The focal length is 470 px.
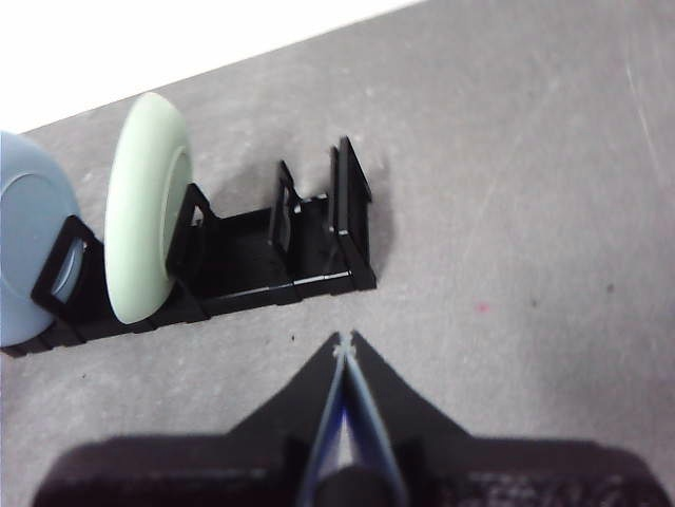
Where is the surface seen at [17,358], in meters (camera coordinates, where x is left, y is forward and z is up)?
(0.347, 0.503, -0.113)

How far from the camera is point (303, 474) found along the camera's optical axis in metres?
0.070

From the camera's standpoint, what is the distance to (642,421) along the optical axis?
0.291m

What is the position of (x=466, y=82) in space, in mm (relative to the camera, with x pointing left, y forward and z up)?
(-138, 545, 193)

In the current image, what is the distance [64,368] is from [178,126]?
271mm

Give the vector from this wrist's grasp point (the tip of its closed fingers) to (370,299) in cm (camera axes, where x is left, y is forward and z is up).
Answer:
(-2.1, 27.6, -1.5)

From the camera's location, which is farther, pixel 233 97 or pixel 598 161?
pixel 233 97

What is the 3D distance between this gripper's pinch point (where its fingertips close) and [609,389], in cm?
25.1

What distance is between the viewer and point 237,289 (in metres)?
0.449

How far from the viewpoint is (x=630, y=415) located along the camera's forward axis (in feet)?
0.968

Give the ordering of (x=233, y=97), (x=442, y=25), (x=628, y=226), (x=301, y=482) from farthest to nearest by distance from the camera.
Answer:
1. (x=233, y=97)
2. (x=442, y=25)
3. (x=628, y=226)
4. (x=301, y=482)

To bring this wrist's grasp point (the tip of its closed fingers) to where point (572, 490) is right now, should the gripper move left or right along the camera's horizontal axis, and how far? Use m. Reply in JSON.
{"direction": "right", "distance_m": 0.025}

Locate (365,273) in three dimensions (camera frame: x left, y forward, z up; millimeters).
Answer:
(-16, 398, -18)

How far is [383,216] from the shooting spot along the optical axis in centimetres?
46.3

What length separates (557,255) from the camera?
377 millimetres

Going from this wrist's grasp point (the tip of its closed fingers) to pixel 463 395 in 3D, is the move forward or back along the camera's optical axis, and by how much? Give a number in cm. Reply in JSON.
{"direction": "forward", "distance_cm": 20.1}

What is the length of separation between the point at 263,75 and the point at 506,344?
547 millimetres

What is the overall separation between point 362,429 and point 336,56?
65.9 cm

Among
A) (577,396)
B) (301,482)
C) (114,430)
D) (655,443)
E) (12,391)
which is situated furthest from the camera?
(12,391)

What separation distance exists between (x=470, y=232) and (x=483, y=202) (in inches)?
1.43

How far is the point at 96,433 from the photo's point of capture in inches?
16.29

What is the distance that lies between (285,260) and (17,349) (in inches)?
12.15

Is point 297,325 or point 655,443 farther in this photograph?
point 297,325

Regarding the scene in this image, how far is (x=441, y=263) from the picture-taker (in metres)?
0.408

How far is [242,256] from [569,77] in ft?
1.257

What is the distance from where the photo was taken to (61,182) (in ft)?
1.598

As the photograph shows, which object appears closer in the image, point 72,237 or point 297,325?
point 297,325
